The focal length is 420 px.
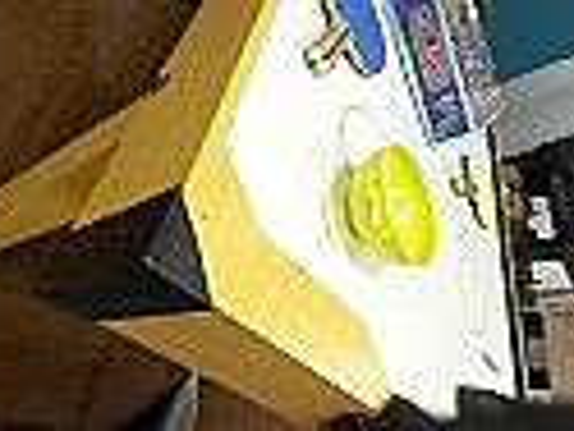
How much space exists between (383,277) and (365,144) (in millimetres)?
153

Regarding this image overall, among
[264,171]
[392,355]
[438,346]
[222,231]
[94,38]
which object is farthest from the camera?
[94,38]

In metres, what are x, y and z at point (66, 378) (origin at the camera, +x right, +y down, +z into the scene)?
(-0.488, 0.362, 0.890)

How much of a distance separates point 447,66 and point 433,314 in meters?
0.362

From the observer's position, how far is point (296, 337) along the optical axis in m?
0.286

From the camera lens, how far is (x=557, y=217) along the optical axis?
215.4cm

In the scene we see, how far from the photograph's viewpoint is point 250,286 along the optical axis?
26.0cm

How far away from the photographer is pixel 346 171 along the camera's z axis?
0.437 m

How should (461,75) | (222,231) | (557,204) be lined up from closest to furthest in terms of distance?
(222,231) < (461,75) < (557,204)

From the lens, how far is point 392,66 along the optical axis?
632 mm

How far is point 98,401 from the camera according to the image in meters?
0.933

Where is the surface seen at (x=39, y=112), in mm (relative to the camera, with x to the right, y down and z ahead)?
(-602, -252, 971)

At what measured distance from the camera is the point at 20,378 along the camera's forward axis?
819 mm

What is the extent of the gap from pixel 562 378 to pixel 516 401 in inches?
96.46

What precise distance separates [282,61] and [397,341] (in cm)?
30.3

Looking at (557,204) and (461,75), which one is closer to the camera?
(461,75)

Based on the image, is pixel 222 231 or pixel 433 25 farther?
pixel 433 25

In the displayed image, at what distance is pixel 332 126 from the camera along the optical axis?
17.14 inches

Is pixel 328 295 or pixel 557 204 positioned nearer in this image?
pixel 328 295

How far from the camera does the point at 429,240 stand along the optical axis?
0.435m

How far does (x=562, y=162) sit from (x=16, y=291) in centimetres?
250.2

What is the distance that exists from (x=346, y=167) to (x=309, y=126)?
0.068 meters

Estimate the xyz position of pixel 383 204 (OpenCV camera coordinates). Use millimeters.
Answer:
(78, -9, 349)
